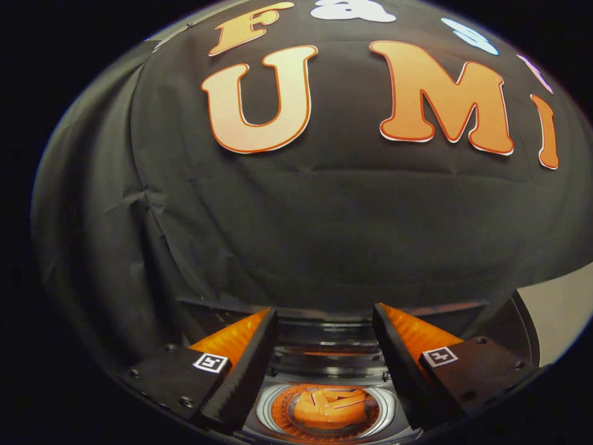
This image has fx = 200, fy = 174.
> Depth comparison between the surface at x=313, y=275 and the surface at x=197, y=159: which is farther?
The surface at x=313, y=275.
> The surface at x=420, y=241 to the surface at x=398, y=185, how far (centimeters)?
~19.2 cm.
> What's the camera depth reading for the surface at x=420, y=241 (centimeters)?
~45.2 cm.
> How far apart, point to point, are the surface at x=238, y=271 and the surface at x=197, y=159 (centimeters)?
~47.0 cm.
> Estimate depth: the surface at x=387, y=174. [centimeters]
~39.4 cm.
> What distance is the surface at x=348, y=297 from the camera at (centimeters)?
~63.3 cm.
